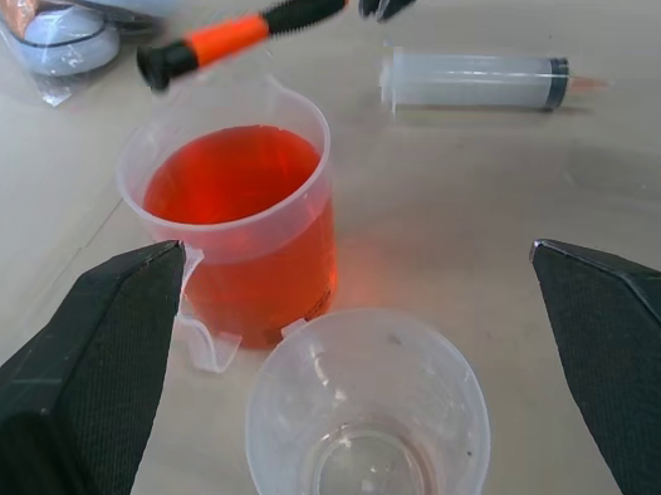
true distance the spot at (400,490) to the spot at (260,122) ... 17.1 cm
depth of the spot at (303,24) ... 18.5 cm
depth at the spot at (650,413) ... 6.8 cm
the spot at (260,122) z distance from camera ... 23.5 cm
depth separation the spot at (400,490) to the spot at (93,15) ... 18.9 cm
